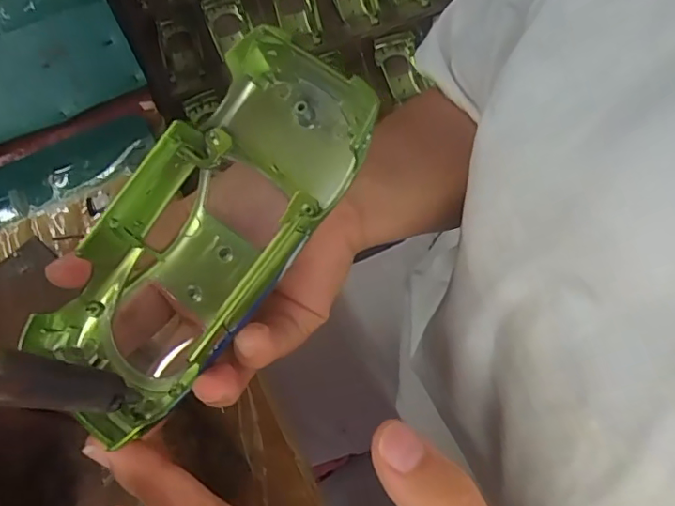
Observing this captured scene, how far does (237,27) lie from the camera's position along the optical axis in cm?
68.7

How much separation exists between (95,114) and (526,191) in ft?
0.74

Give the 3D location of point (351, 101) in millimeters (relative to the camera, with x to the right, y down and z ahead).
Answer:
(4, -44, 159)

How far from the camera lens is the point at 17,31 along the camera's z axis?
12.12 inches

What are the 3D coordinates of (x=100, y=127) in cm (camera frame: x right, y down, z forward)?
(-12.9, -6.8, 28.1)

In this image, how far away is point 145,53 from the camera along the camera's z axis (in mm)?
649

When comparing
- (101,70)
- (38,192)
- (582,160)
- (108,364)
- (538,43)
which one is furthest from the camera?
(101,70)

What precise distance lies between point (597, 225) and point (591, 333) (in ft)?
0.12

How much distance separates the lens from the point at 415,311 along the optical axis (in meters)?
0.38

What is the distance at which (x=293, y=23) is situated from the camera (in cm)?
70.5

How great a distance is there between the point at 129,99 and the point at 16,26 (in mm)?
94

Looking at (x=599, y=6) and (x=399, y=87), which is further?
(x=399, y=87)

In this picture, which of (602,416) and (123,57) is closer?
(602,416)

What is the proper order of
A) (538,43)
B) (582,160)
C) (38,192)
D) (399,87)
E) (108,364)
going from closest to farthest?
(108,364), (582,160), (538,43), (38,192), (399,87)

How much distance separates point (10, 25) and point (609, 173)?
331 mm

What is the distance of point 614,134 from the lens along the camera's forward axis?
19.0cm

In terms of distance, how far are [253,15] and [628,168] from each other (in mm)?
625

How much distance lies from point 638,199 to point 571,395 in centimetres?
7.3

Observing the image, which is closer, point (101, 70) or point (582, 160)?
point (582, 160)

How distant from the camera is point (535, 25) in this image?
22.9cm

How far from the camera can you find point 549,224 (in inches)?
8.08

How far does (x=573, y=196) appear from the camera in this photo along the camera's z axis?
198mm

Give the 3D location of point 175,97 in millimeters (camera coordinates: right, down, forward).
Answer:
(-189, -180, 606)
